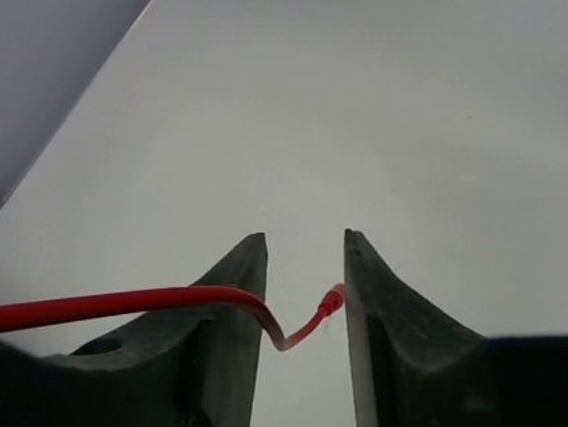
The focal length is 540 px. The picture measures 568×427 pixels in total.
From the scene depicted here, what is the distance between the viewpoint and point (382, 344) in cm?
7.5

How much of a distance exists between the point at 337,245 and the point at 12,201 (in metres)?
0.42

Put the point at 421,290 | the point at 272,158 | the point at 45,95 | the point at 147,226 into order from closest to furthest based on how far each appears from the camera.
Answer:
the point at 421,290 < the point at 272,158 < the point at 147,226 < the point at 45,95

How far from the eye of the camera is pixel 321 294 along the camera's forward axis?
13.02 inches

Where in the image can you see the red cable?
(90, 309)

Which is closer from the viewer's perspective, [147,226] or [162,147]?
[147,226]

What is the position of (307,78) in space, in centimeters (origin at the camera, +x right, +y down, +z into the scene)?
(1.9, -10.6, 41.4)

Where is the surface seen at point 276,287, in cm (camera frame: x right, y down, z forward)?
(-0.4, 4.7, 35.2)

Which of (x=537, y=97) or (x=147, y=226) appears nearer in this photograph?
(x=537, y=97)

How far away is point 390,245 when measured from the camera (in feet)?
1.04

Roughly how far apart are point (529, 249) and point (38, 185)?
0.50 metres

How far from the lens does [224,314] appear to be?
0.09m

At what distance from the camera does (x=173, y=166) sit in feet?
1.52

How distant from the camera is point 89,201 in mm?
514

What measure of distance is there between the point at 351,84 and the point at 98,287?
0.26 metres

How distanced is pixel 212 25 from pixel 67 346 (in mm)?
316

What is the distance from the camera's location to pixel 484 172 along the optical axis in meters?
0.30

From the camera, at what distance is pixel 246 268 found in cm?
11.5
